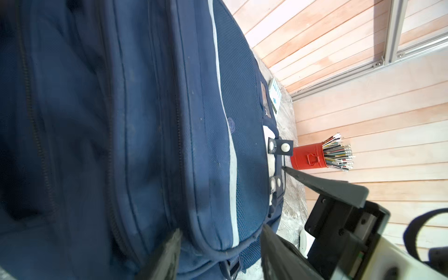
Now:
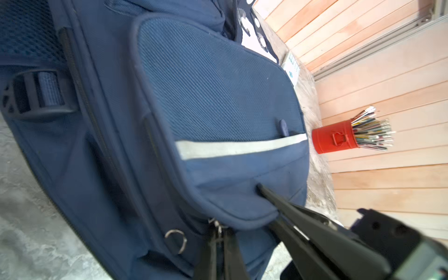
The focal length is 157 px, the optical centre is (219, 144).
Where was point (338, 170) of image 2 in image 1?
hidden
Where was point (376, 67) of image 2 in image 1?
[341, 96]
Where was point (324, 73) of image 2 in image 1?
[301, 95]
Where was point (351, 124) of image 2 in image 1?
[322, 147]
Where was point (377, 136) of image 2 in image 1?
[342, 159]
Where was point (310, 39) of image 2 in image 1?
[290, 67]
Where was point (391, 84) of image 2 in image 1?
[352, 112]
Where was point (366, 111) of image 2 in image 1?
[333, 137]
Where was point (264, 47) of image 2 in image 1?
hidden
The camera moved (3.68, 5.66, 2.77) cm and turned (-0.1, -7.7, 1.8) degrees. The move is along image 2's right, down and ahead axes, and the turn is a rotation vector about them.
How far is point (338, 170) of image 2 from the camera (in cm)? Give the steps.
In image 1: hidden, so can't triangulate
Depth by eye ≈ 67.4 cm
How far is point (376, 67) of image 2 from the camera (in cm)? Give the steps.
In image 1: (341, 96)
Lens distortion: small, but non-square pixels can throw off triangulation
Depth by eye ≈ 62.9 cm
